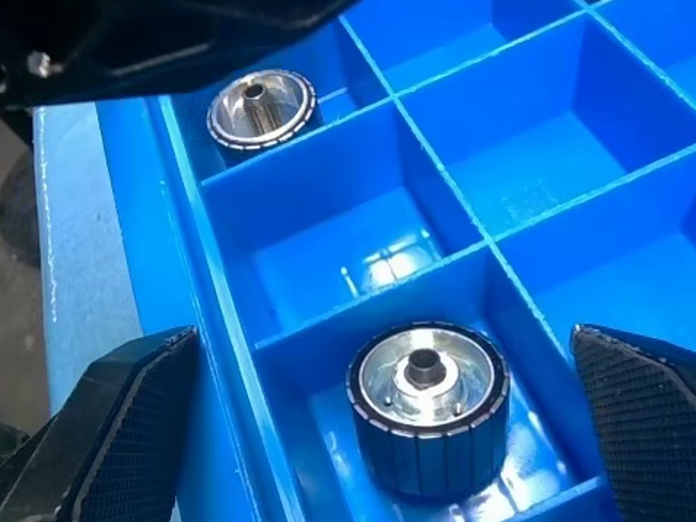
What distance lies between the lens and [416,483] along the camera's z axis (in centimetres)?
11.0

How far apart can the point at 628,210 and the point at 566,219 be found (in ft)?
0.059

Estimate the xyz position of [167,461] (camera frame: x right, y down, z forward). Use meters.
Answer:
(-0.025, 0.028, 0.078)

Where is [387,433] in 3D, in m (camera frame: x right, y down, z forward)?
(0.007, 0.032, 0.106)

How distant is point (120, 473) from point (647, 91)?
0.454ft

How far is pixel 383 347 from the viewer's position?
11.7 cm

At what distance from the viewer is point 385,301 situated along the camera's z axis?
119 mm

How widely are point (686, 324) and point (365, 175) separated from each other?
0.280 feet

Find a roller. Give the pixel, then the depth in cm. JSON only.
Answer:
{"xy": [426, 403], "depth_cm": 10.8}

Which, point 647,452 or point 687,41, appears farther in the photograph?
point 687,41

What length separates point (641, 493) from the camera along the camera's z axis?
79mm

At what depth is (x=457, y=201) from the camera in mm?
130

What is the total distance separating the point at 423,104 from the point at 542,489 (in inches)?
3.72

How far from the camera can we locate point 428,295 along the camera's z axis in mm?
122

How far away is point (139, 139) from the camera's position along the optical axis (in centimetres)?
13.3

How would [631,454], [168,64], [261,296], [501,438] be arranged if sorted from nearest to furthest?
[168,64], [631,454], [501,438], [261,296]

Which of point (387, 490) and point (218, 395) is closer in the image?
point (218, 395)

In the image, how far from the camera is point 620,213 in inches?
5.12
